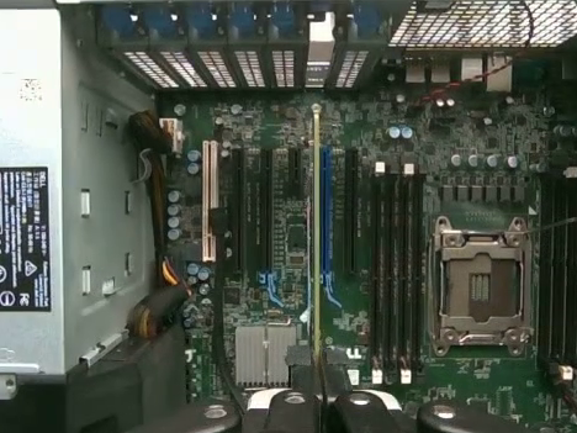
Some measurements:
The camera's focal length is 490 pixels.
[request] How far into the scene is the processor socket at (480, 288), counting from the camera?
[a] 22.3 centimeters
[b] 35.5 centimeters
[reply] b
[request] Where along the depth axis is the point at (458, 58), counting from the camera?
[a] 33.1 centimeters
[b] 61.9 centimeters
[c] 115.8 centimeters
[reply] a
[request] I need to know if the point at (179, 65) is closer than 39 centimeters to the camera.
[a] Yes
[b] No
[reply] a
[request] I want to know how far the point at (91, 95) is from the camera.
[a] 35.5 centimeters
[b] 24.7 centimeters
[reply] b
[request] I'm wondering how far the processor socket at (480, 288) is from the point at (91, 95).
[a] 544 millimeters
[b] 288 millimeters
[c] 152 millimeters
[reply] b
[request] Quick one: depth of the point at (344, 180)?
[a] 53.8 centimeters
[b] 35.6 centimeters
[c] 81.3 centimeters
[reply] b
